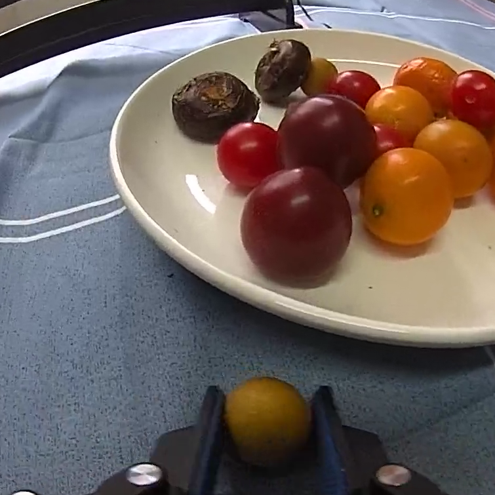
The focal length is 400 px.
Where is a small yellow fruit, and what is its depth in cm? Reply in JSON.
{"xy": [267, 420], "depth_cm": 10.5}
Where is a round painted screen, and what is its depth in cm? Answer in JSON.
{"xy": [90, 33], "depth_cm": 28.0}
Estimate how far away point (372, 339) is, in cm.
10.5
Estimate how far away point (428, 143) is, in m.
0.158
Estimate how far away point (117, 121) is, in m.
0.167
